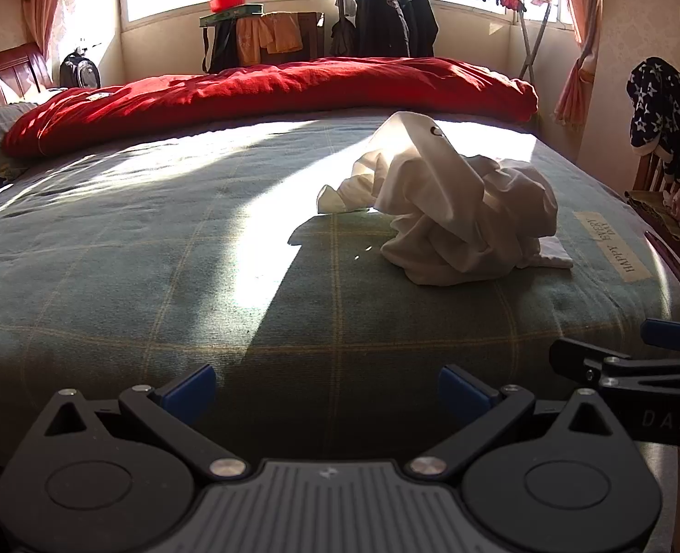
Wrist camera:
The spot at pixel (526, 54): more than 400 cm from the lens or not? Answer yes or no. no
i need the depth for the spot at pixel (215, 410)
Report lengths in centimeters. 22.8
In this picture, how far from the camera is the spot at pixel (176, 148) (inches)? 25.8
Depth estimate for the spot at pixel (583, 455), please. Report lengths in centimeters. 5.2
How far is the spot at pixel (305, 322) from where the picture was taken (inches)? 10.7
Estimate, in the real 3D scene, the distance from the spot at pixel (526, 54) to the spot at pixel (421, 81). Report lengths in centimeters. 190.8
